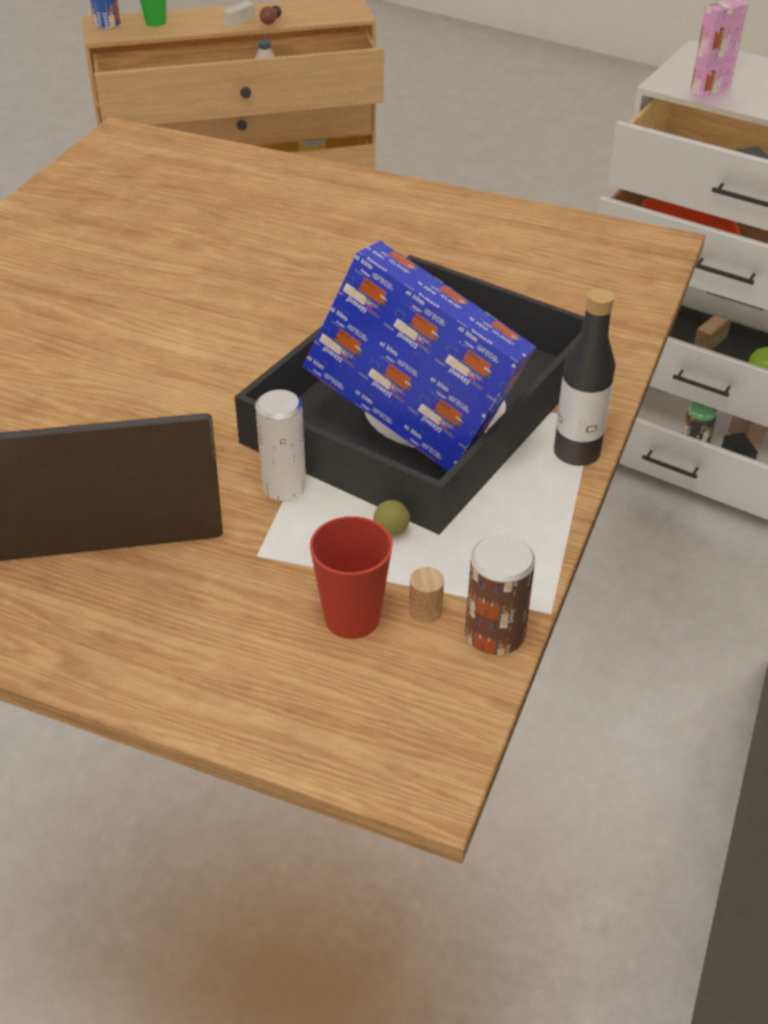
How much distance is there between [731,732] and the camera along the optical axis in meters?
2.340

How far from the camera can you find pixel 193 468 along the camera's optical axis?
129.9 centimetres

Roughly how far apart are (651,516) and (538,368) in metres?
1.222

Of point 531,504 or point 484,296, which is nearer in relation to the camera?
point 531,504

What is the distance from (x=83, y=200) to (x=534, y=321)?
81.5 cm

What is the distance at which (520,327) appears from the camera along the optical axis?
5.503ft

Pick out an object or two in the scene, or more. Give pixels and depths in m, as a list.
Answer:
- box (416,354): 1.402 m
- cylinder (426,594): 1.285 m

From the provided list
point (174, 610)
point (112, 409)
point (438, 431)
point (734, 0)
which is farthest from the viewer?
point (734, 0)

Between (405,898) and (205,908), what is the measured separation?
343 millimetres

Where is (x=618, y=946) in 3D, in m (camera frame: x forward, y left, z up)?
(2.018, -0.393, -0.728)

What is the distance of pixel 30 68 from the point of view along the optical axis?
4561 mm

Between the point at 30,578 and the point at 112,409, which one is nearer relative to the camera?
the point at 30,578

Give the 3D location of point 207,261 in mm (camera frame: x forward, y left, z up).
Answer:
(1852, 271, 385)

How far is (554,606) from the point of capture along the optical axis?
1336 mm

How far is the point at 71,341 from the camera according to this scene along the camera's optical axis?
169.6 centimetres

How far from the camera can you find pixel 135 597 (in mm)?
1341

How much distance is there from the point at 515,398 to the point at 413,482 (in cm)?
28.3

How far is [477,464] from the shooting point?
1.430 metres
